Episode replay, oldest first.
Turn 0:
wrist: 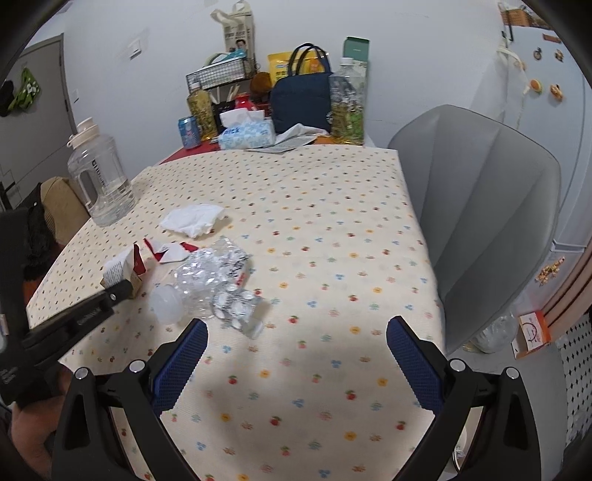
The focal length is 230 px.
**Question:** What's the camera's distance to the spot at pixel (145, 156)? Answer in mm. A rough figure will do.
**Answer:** The spot at pixel (145, 156) appears at a camera distance of 1023 mm.

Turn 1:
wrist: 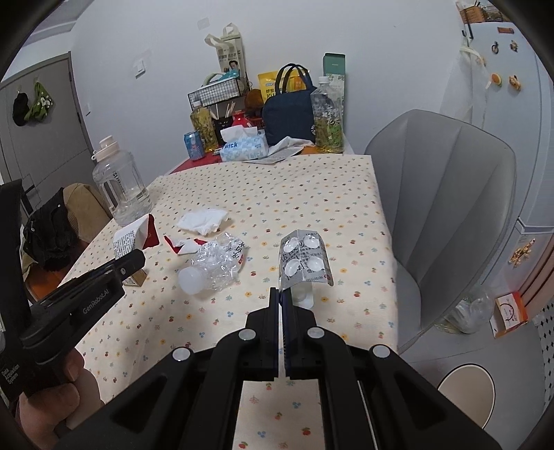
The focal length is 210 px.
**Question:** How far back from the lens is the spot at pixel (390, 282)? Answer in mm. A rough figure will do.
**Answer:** In camera coordinates, the spot at pixel (390, 282) has a depth of 227 mm.

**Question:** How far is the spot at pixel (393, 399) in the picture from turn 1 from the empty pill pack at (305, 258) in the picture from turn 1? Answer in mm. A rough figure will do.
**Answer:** The estimated distance from the empty pill pack at (305, 258) in the picture from turn 1 to the spot at pixel (393, 399) in the picture from turn 1 is 92 mm.

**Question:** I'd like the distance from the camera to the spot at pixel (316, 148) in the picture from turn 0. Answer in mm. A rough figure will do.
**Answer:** The spot at pixel (316, 148) in the picture from turn 0 is at a depth of 473 mm.

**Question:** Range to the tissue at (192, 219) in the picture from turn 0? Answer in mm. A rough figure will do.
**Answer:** The camera sees the tissue at (192, 219) in the picture from turn 0 at a depth of 275 mm.

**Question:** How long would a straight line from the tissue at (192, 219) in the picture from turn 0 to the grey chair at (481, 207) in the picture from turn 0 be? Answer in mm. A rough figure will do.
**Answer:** Between the tissue at (192, 219) in the picture from turn 0 and the grey chair at (481, 207) in the picture from turn 0, the distance is 554 mm.

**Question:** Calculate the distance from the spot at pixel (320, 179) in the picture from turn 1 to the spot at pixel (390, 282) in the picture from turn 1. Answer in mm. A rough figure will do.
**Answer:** A straight line from the spot at pixel (320, 179) in the picture from turn 1 to the spot at pixel (390, 282) in the picture from turn 1 would be 286 mm long.

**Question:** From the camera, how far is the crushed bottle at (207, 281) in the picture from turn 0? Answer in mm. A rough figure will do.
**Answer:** The depth at the crushed bottle at (207, 281) in the picture from turn 0 is 188 mm.

